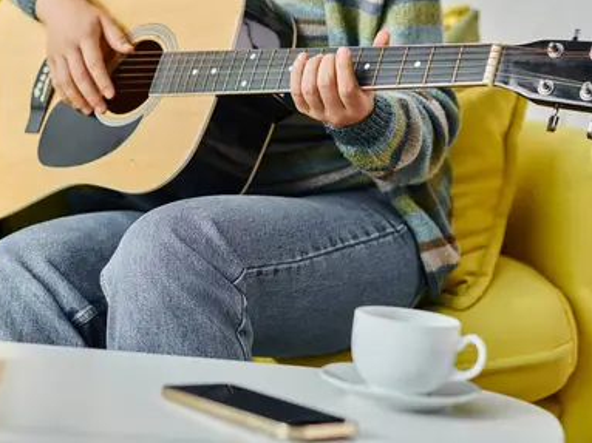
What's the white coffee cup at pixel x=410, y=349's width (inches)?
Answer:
3.3 inches
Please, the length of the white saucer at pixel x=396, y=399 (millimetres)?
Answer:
157 millimetres
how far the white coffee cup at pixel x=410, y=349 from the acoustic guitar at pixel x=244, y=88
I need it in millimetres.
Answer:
669 millimetres
